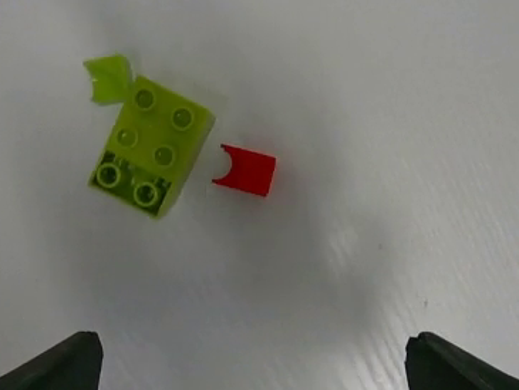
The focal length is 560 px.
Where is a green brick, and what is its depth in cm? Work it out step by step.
Position in the image: (155, 141)
Edges: (127, 200), (177, 94)
Apparent size = √((177 − 127)² + (200 − 94)²) = 117 px
Physical size ≈ 4.6 cm
Depth = focal length × physical size / apparent size = 560 × 4.6 / 117 = 22.0 cm
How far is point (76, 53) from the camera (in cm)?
23.2
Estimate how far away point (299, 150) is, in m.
0.23
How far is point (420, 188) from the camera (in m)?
0.23
